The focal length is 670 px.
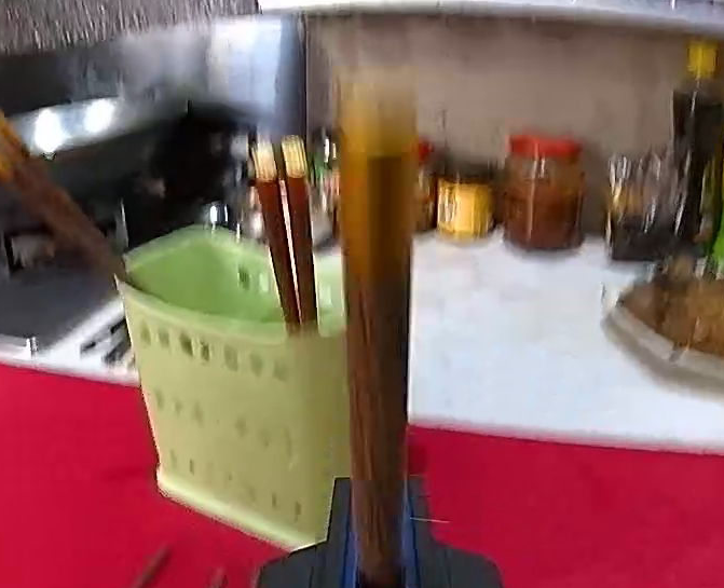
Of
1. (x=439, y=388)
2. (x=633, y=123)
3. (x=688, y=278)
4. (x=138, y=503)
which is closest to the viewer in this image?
(x=138, y=503)

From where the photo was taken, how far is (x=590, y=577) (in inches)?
12.02

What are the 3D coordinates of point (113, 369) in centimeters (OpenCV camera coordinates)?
(-20.2, 5.9, 51.2)

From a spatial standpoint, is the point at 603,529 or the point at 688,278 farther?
the point at 688,278

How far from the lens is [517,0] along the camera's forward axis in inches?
23.42

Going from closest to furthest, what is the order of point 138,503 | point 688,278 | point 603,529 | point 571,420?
1. point 603,529
2. point 138,503
3. point 571,420
4. point 688,278

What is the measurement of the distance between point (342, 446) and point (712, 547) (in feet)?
0.710

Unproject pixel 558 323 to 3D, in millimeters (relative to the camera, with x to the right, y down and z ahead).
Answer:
(178, 25, 587)

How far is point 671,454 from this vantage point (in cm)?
39.4

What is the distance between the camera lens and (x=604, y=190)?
774 mm

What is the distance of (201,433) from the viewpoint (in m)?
0.341

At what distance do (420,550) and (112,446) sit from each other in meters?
0.371

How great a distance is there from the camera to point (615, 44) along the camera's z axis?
70.2 cm

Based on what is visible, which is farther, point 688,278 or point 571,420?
point 688,278

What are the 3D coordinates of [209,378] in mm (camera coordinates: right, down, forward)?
(-74, 41, 318)

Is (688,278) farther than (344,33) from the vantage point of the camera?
No

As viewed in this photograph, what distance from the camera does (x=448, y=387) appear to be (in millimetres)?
490

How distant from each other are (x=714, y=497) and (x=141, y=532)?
1.120 feet

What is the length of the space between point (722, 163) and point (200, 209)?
26.24 inches

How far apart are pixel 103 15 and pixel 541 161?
0.633 metres

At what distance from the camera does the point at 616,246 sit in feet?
2.368

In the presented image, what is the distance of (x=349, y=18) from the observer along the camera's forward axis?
2.536ft

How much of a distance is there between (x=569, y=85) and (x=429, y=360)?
1.362ft
